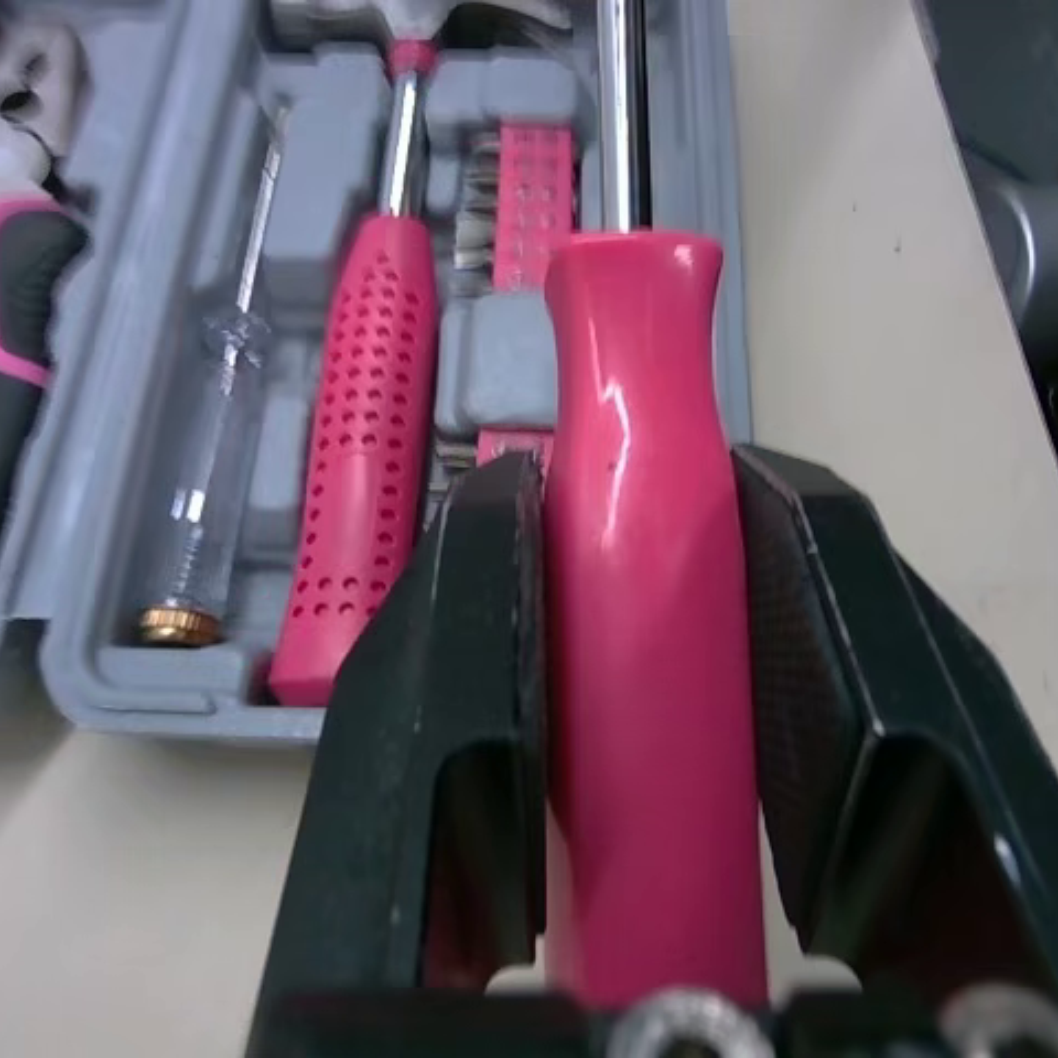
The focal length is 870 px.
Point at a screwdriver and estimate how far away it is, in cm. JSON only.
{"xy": [655, 909], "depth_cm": 7.2}
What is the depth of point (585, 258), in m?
0.09
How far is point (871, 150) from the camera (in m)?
0.23
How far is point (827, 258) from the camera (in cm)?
20.9
